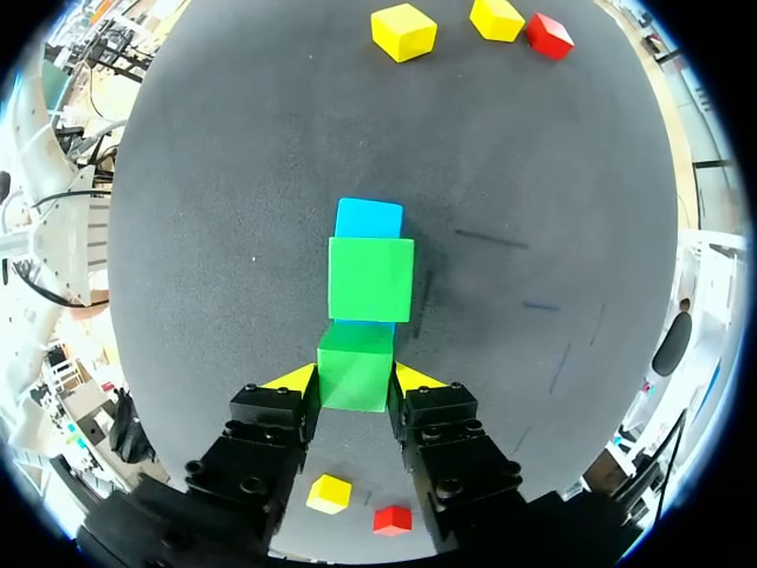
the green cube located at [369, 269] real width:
0.028m
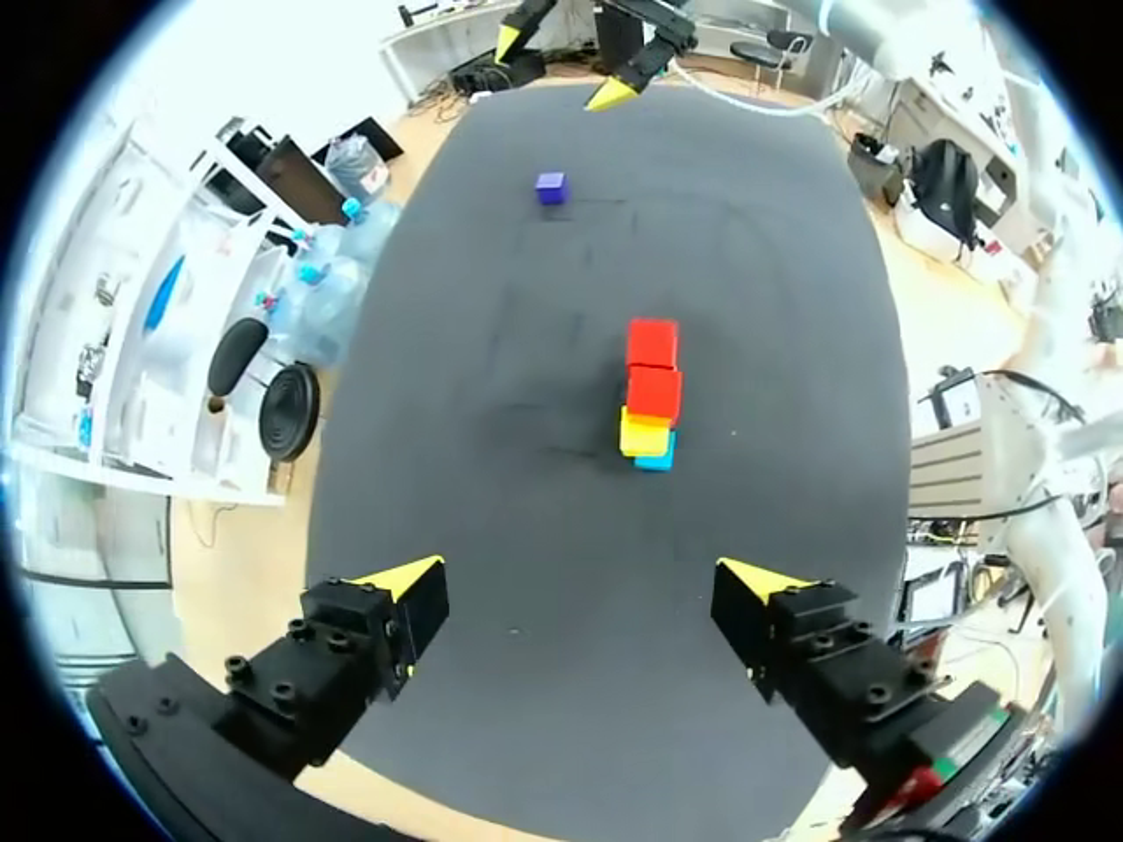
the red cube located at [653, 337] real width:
0.030m
